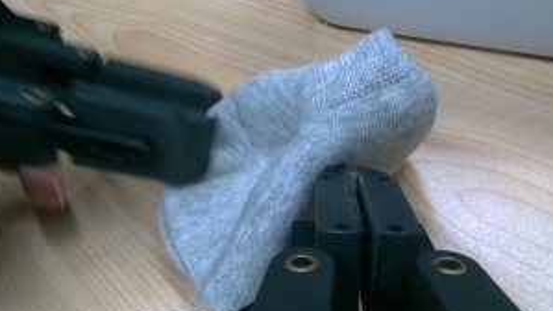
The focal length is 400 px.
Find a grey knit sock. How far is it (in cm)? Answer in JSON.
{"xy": [320, 115], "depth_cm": 8.9}
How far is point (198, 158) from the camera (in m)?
0.121
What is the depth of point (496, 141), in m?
0.135
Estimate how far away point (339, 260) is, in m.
0.075
